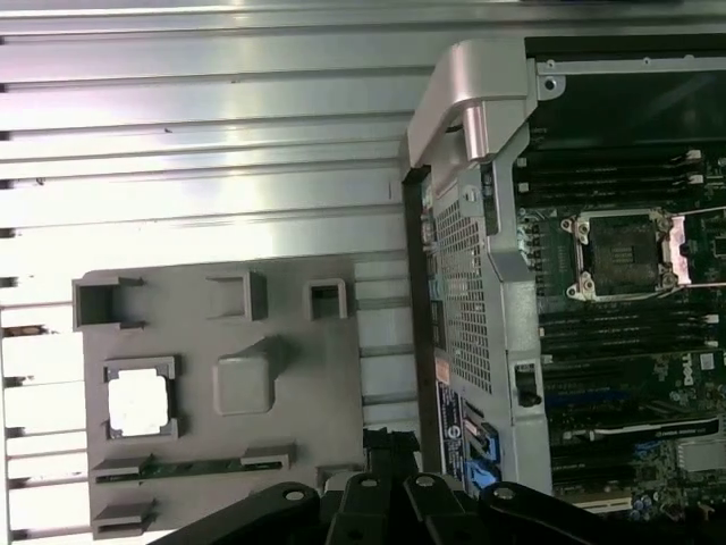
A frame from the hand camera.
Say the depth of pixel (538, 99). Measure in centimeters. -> 22.0
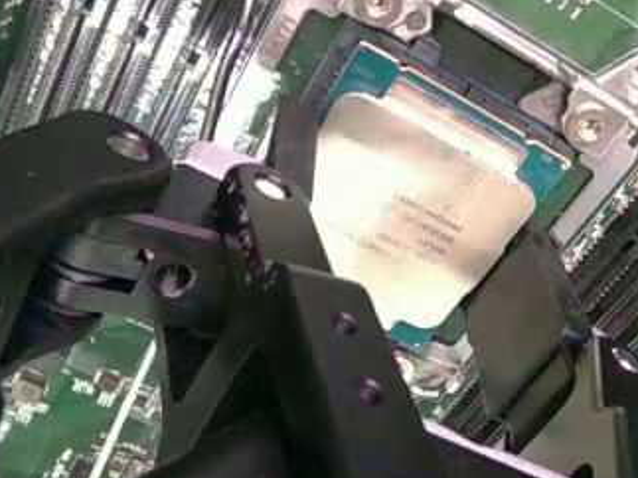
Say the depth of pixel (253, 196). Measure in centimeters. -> 10.9
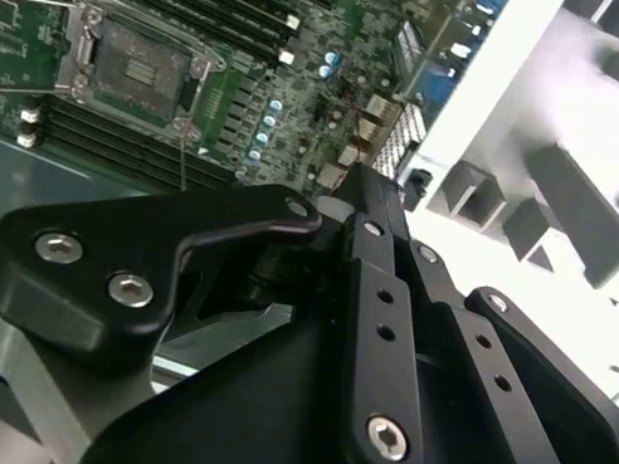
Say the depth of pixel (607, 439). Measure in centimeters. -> 8.4
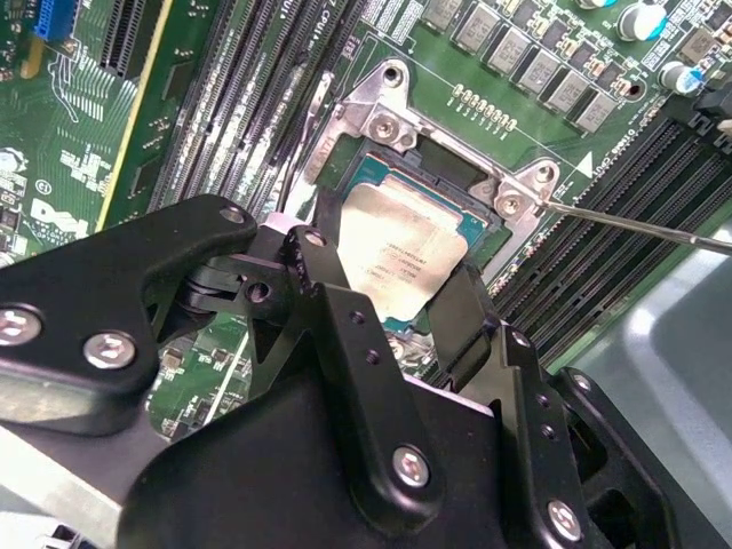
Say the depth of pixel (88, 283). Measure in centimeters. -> 6.9
